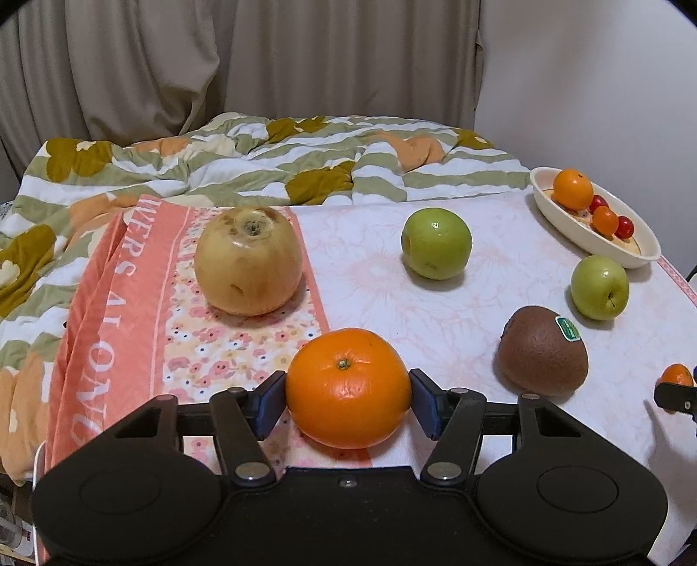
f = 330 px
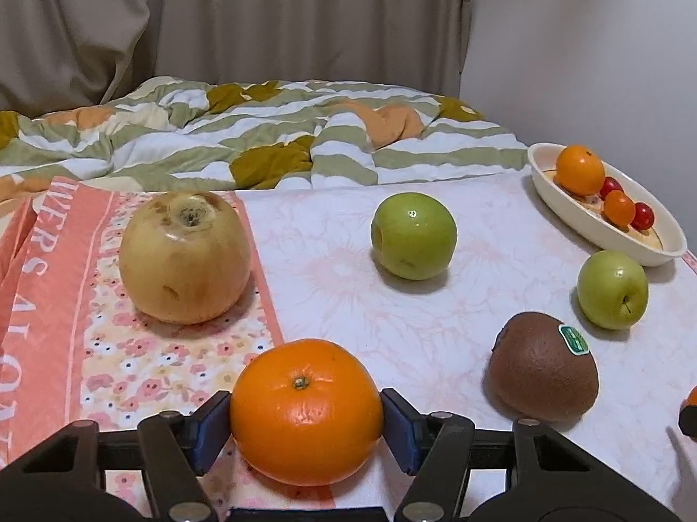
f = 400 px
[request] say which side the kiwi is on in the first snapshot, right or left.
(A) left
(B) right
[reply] (B) right
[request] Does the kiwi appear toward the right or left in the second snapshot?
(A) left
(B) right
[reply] (B) right
